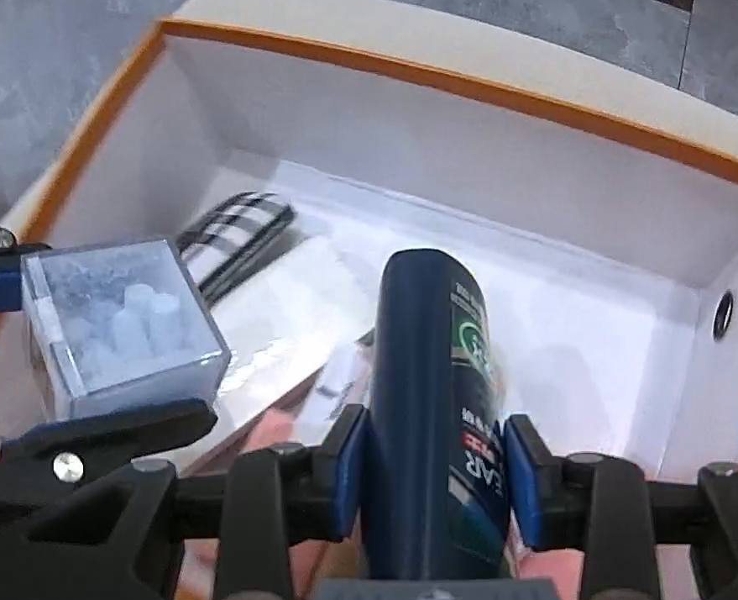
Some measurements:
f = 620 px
[request] Under 780 mm from the camera, the striped black case at (240, 236)? Yes or no?
[reply] Yes.
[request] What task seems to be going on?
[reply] A gripper seems to be picking up an item from a container or placing it inside.
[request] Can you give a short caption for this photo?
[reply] Gripper holding a dark bottle over a bin
[request] Looking at this photo, would you say the open orange box at (450, 85) is nearer to the camera than the white carton at (299, 299)? Yes or no?
[reply] Yes.
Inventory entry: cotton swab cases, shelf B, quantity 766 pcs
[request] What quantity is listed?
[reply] 766 pcs
[request] Camera-wise, point (13, 537) or the dark blue bottle at (437, 408), which is closer?
[reply] Point (13, 537).
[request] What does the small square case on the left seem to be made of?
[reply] It seems to be made of clear plastic.
